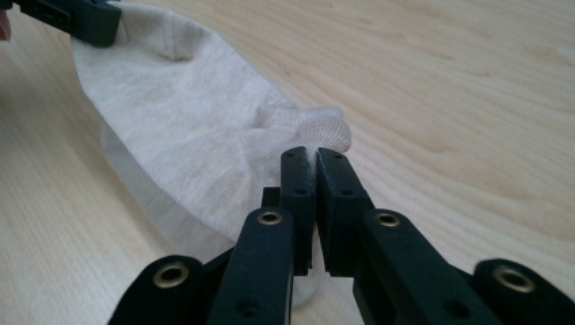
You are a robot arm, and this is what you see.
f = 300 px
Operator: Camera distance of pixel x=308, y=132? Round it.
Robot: 10 centimeters.
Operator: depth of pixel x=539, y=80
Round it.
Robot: 24 centimeters.
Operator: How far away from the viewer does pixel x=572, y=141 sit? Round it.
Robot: 20 centimeters.
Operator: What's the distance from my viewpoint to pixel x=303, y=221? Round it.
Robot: 8 centimeters.
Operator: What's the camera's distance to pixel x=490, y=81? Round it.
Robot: 24 centimeters.
